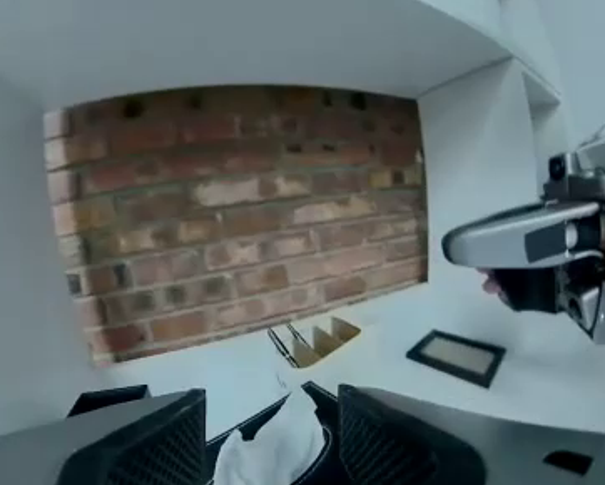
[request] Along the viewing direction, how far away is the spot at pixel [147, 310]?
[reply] The spot at pixel [147, 310] sits about 39.0 centimeters away.
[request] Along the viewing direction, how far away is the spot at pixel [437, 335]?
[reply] The spot at pixel [437, 335] sits about 45.9 centimeters away.
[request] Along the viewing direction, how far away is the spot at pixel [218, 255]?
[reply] The spot at pixel [218, 255] sits about 43.5 centimeters away.
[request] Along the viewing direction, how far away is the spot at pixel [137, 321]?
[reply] The spot at pixel [137, 321] sits about 38.3 centimeters away.
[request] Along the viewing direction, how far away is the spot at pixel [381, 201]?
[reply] The spot at pixel [381, 201] sits about 56.9 centimeters away.
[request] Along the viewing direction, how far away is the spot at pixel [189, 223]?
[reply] The spot at pixel [189, 223] sits about 40.9 centimeters away.
